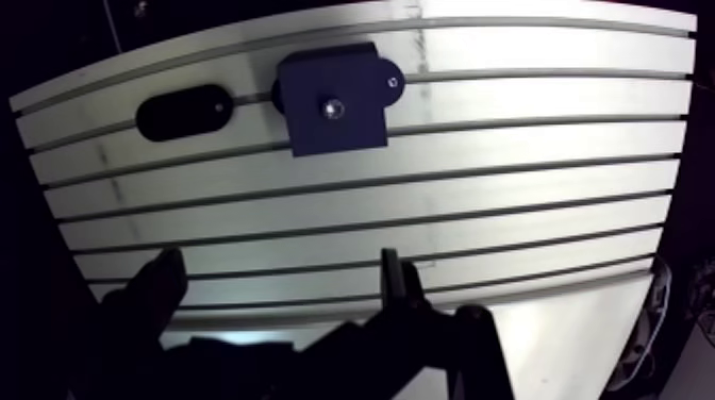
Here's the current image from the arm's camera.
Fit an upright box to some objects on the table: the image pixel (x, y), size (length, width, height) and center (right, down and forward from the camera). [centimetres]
black oval plate: [203, 109], [10.1, 4.4, 1.5], [-16.6, -8.5, 36.1] cm

